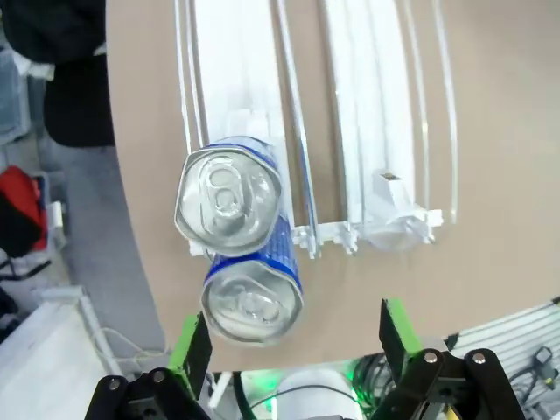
Which object, the point at (x=73, y=259) or the point at (x=33, y=188), has more distance to the camera? Answer: the point at (x=73, y=259)
camera to the white stopper at pixel (x=389, y=187) distance pls
Give it in cm. No need to be exact. Say it as you would aloud. Answer: twenty-four centimetres
Distance of the point at (x=508, y=227) from the lens? Give it in cm. No need to be exact. Say it as you would aloud. Answer: thirty centimetres
Checking: how far is the point at (x=107, y=24) from my camera right now? Give it in cm. No need to be exact. Say it as you would aloud. Answer: twenty-four centimetres
Which of the point at (x=376, y=136) and the point at (x=213, y=169) is at the greater distance from the camera? Answer: the point at (x=376, y=136)
What distance is the point at (x=470, y=191) from the camera at? Give it in cm. No need to be exact. Say it as you would aloud. Answer: twenty-nine centimetres
In the actual world, the white stopper at pixel (x=389, y=187) is how far from the point at (x=213, y=169)? Give it in cm. No need to be exact. Say it as you would aloud. Answer: fifteen centimetres
